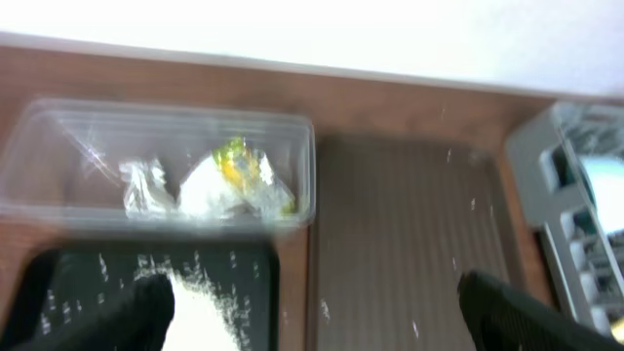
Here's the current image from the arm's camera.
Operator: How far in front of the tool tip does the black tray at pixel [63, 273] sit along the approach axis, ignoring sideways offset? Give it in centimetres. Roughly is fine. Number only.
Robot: 21
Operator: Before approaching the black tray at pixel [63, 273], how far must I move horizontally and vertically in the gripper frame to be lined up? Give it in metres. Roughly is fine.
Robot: 0.29 left and 0.19 down
